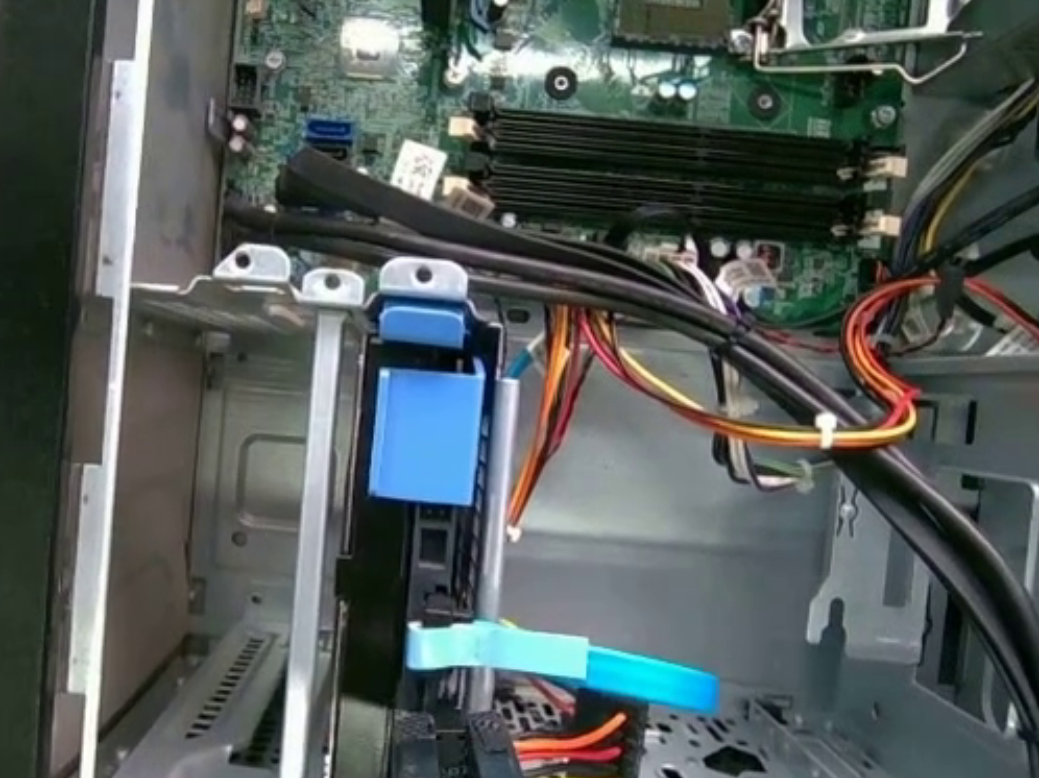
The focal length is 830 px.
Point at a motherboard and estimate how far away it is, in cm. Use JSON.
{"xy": [530, 65], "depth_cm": 30.2}
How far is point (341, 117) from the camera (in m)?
0.303
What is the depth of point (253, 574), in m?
0.324
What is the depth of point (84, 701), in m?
0.160
